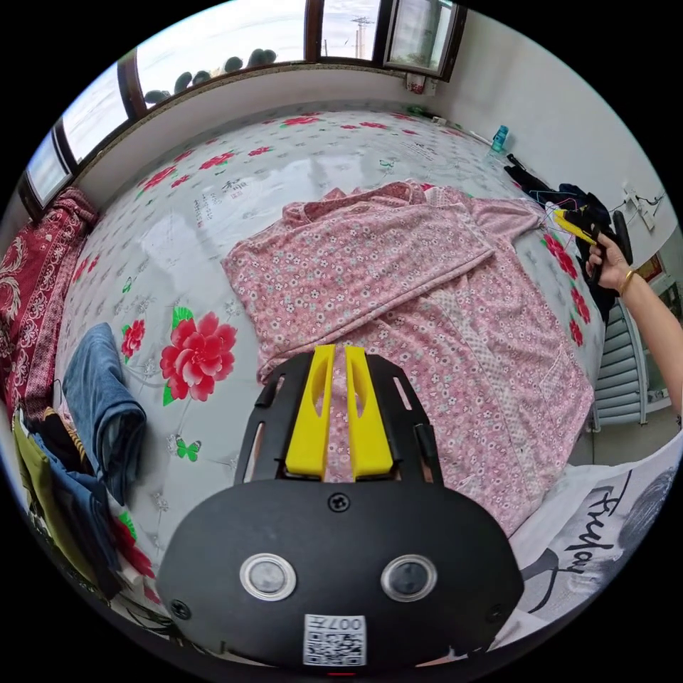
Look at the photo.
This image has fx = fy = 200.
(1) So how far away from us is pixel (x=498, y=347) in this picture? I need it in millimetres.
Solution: Around 250 millimetres.
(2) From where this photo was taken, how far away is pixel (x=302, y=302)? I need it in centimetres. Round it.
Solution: It's 26 centimetres away.
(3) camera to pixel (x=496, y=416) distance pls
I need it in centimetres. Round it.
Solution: That's 22 centimetres.
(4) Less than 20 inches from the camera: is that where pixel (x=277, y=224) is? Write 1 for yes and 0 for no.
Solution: 1
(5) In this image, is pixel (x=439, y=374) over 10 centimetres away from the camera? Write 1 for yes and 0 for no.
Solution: 1
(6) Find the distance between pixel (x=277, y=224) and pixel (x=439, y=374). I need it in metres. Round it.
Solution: Just about 0.35 metres.
